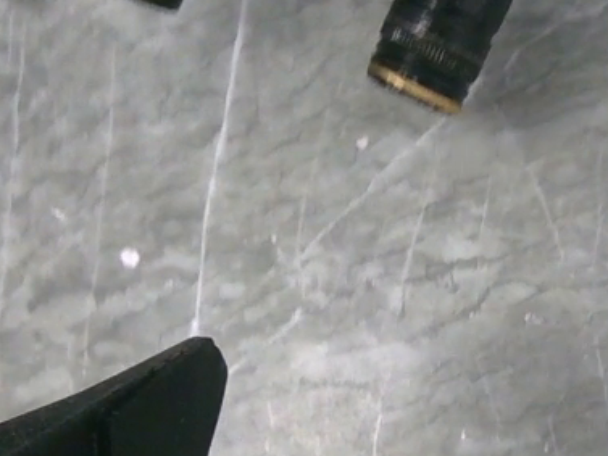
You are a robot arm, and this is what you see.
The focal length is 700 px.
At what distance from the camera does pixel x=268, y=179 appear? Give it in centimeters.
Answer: Somewhere near 25.8 centimeters.
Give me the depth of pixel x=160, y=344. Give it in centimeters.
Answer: Roughly 28.0 centimeters.
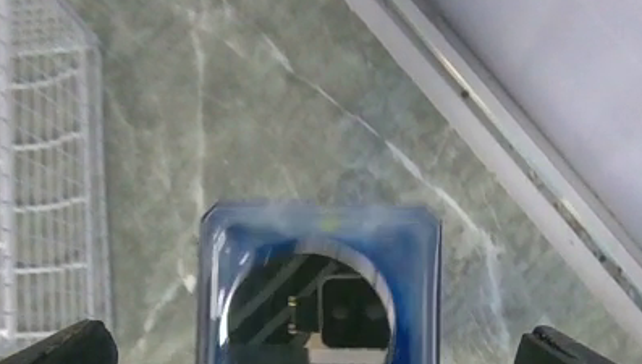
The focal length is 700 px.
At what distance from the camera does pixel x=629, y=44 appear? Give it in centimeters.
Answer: Somewhere near 34.6 centimeters.
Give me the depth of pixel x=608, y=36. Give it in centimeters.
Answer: Roughly 35.8 centimeters.
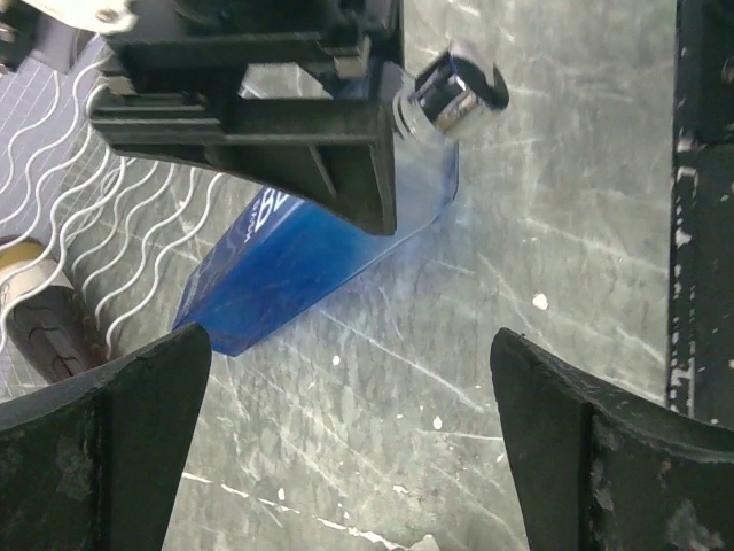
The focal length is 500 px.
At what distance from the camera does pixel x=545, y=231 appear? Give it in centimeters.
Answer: Somewhere near 33.2 centimeters.
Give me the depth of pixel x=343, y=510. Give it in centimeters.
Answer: Roughly 35.4 centimeters.
